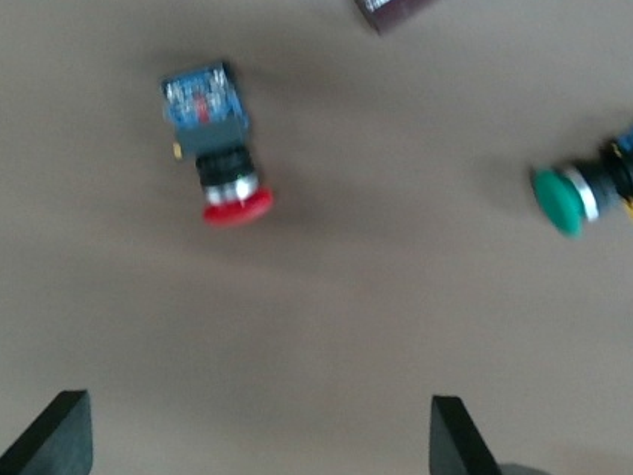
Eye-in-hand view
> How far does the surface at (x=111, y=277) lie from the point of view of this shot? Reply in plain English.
From where the picture was taken, the surface at (x=111, y=277) is about 34.3 cm away.
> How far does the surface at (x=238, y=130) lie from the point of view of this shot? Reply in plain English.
From where the picture was taken, the surface at (x=238, y=130) is about 27.8 cm away.
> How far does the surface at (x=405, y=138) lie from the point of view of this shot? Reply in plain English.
From where the picture was taken, the surface at (x=405, y=138) is about 31.0 cm away.
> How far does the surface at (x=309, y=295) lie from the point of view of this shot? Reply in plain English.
From where the picture was taken, the surface at (x=309, y=295) is about 35.1 cm away.
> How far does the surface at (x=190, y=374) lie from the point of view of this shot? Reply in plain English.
From where the picture was taken, the surface at (x=190, y=374) is about 37.4 cm away.
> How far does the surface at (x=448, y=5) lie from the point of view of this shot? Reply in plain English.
From where the picture was taken, the surface at (x=448, y=5) is about 28.0 cm away.
